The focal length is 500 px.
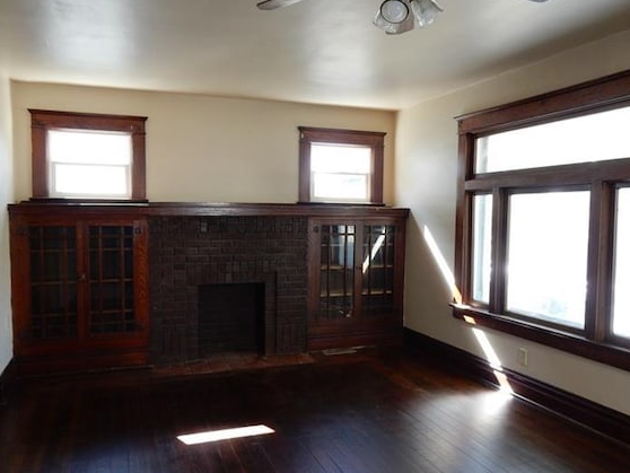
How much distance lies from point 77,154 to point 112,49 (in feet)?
4.95

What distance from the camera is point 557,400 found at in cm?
362

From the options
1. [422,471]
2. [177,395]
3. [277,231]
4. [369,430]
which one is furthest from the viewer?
[277,231]

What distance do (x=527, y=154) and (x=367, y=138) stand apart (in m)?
2.00

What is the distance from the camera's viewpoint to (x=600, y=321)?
10.9ft

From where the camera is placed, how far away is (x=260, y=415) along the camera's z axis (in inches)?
141

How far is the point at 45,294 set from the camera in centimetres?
442

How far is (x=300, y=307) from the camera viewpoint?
17.1ft

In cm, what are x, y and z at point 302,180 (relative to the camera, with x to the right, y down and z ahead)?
(-14, -60, 535)

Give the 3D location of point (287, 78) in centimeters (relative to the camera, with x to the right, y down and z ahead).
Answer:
(-24, -136, 431)

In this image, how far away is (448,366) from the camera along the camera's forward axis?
4.77m

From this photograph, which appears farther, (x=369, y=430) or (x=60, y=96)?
(x=60, y=96)

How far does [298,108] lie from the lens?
17.5 ft

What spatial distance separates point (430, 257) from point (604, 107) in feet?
7.27

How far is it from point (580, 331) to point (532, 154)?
1.39 m

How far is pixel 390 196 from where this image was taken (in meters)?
5.75

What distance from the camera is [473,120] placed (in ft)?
14.6

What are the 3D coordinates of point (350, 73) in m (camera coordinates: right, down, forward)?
(0.29, -1.35, 4.15)

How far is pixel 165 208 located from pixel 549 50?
339cm

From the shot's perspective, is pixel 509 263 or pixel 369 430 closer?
pixel 369 430

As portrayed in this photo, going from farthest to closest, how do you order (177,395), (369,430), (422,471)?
(177,395)
(369,430)
(422,471)

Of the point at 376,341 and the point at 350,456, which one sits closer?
the point at 350,456

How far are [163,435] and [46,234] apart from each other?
221cm
